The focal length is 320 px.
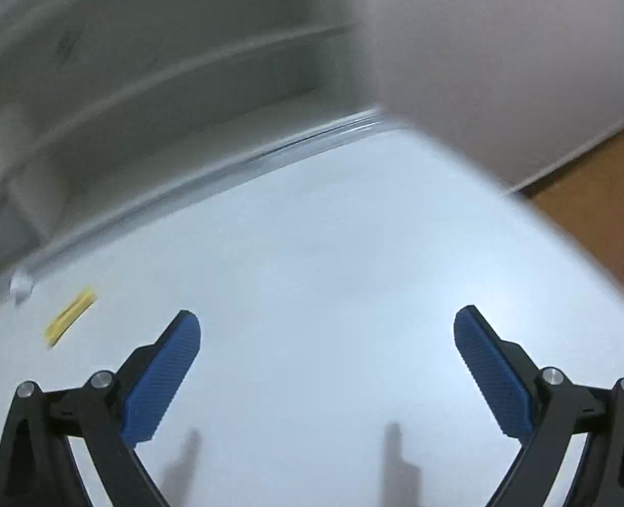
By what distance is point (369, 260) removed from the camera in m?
0.23

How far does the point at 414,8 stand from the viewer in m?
0.43

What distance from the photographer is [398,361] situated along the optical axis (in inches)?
6.82

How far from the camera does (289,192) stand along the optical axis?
0.30 meters

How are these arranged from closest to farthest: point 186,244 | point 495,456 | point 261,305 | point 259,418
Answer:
1. point 495,456
2. point 259,418
3. point 261,305
4. point 186,244

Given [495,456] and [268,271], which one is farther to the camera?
[268,271]

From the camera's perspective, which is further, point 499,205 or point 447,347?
point 499,205

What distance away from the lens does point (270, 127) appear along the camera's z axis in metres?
0.40

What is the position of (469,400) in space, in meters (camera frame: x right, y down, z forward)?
(0.086, 0.084, 0.147)

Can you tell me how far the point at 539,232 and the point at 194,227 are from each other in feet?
1.02

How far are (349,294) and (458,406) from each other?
0.339 feet

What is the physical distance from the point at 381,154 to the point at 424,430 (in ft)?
0.87

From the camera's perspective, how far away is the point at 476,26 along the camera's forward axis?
487 millimetres

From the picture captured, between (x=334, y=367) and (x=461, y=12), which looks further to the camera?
(x=461, y=12)

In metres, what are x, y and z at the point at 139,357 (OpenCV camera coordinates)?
(-0.051, 0.032, 0.080)

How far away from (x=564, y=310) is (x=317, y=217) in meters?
0.21

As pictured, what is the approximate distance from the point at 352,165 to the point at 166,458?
30.0cm

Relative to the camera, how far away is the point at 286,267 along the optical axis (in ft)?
0.78

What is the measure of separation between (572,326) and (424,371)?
110 millimetres

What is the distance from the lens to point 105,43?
0.980 feet

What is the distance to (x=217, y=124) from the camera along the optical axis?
1.482 feet

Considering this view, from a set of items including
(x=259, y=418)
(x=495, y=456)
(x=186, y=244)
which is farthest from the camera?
(x=186, y=244)

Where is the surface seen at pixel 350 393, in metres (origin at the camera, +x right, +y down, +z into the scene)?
(0.021, 0.080, 0.166)
